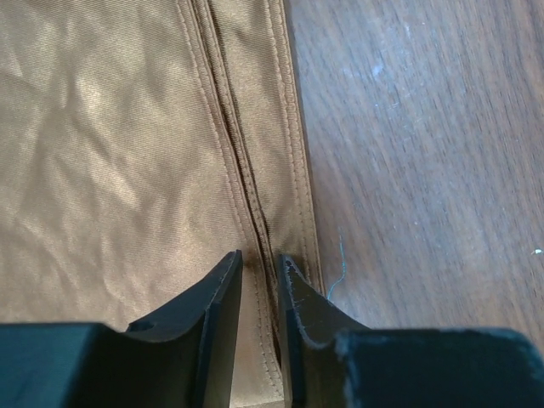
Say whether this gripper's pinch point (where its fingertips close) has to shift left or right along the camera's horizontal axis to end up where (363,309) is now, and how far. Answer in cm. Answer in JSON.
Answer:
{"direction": "right", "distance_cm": 4.8}

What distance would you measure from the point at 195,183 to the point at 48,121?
75 mm

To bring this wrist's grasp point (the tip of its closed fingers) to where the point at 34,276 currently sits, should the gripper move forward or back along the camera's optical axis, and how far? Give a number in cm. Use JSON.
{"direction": "forward", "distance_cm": 2.4}

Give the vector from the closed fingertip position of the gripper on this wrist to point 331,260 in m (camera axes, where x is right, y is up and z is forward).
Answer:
(0.032, 0.000, 0.002)

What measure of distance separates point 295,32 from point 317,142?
0.145 ft

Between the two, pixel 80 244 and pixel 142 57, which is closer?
pixel 142 57

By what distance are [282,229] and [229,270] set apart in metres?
0.036

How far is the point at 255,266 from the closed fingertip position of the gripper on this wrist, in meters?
0.006

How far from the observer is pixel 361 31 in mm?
129

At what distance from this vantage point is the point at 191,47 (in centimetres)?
13.7

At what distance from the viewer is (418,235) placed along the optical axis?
0.468 ft

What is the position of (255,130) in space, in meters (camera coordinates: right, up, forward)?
(-0.009, 0.032, 0.141)

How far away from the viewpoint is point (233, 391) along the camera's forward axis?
0.170 m

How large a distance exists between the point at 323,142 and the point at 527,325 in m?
0.121

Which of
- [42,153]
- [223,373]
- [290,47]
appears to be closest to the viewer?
[223,373]

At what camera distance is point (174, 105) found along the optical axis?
142 millimetres

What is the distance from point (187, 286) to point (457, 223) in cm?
12.6

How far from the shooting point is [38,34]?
0.146 meters

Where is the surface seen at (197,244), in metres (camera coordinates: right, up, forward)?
(-0.037, -0.018, 0.155)

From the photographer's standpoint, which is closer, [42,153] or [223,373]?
[223,373]

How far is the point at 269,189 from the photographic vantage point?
0.143 meters

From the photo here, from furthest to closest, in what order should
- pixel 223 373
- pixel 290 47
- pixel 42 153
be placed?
pixel 42 153, pixel 290 47, pixel 223 373

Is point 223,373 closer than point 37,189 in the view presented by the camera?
Yes

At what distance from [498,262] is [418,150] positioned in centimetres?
6.0

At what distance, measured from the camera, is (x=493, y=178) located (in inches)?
5.25

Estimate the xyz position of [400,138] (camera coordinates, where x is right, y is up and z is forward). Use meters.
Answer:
(0.051, 0.028, 0.135)

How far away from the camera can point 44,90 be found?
150 mm
